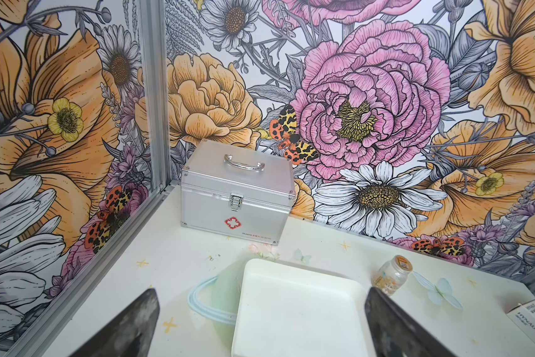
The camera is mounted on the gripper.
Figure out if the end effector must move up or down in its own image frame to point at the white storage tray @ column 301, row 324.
down
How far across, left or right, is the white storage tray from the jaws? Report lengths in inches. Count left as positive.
-2.8
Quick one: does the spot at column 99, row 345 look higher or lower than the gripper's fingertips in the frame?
lower
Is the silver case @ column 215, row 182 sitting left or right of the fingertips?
left
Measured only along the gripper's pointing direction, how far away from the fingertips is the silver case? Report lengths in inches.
13.5
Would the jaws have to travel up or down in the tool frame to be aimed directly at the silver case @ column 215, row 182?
down
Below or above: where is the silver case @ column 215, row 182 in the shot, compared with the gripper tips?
above
